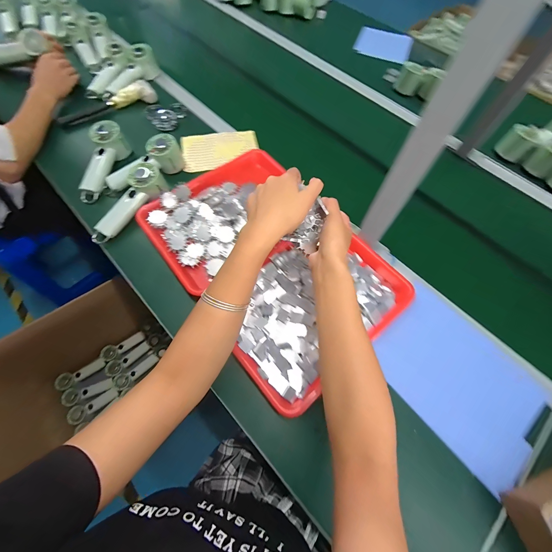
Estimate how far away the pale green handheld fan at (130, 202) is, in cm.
57.0
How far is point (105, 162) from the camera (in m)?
0.591
